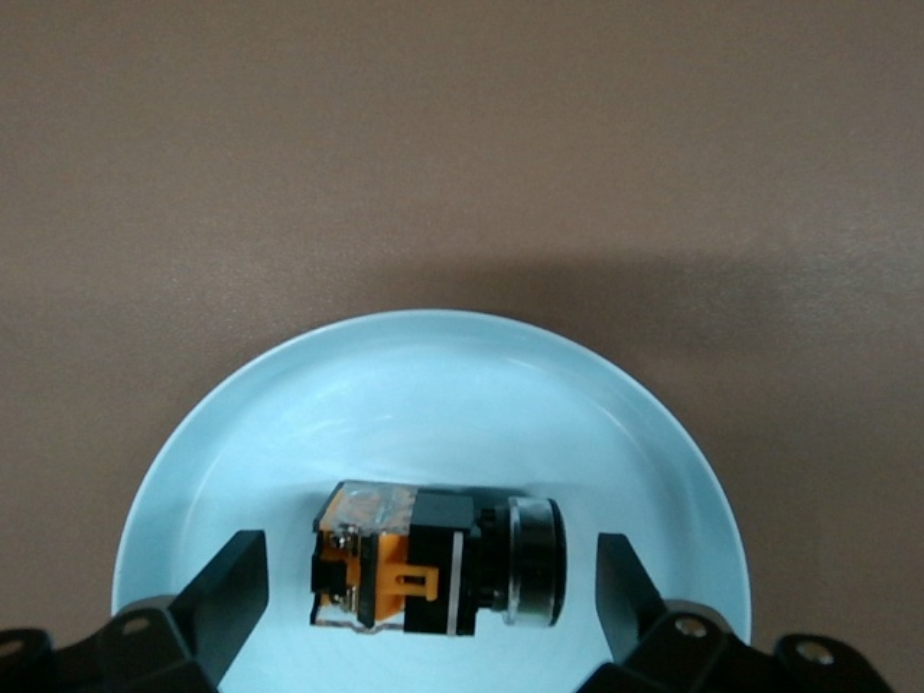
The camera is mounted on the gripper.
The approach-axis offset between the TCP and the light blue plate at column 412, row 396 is 0.8 cm.
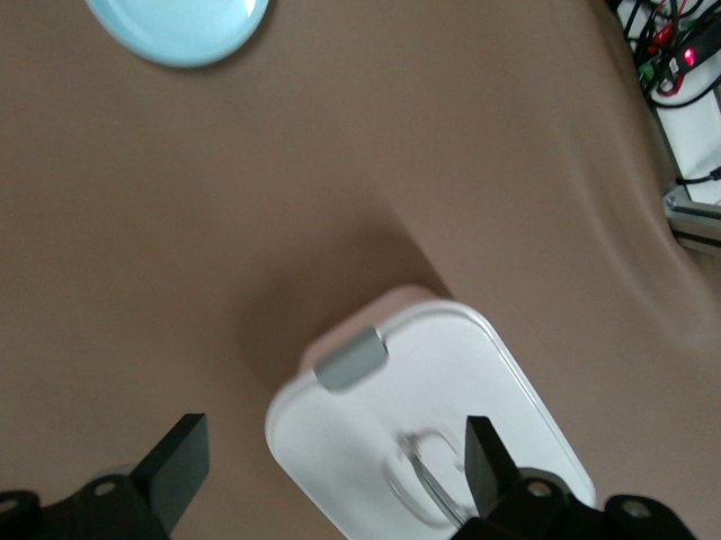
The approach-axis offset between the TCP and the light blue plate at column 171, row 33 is 29.1 cm.
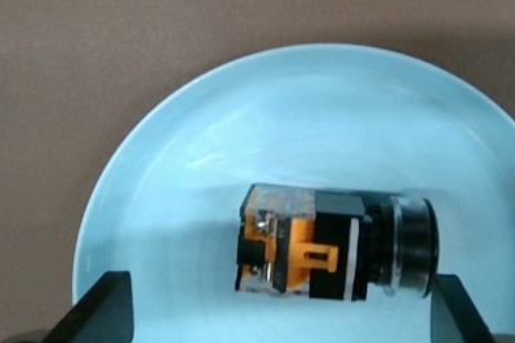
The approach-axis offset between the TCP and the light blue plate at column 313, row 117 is 3.1 cm.
